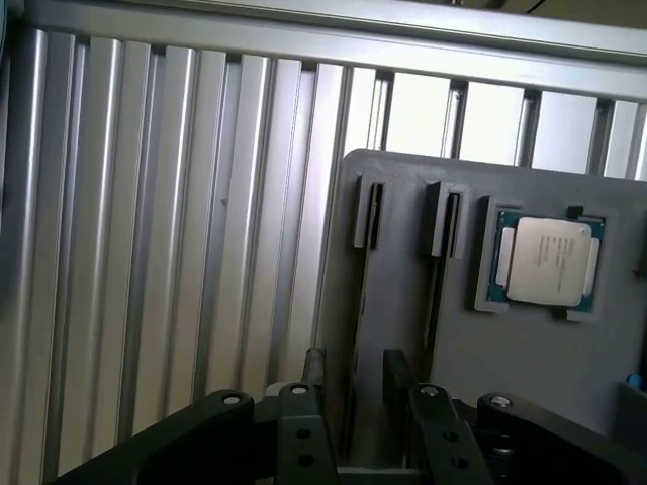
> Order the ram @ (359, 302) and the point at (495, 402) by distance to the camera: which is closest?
The point at (495, 402).
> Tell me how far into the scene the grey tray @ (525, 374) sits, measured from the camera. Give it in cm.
21.0 centimetres.
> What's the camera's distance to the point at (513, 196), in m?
0.205 metres.
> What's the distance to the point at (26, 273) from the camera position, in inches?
8.4 inches.
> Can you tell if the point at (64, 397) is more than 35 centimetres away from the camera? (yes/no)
No.
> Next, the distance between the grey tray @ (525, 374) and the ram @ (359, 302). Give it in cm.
9.7 centimetres.
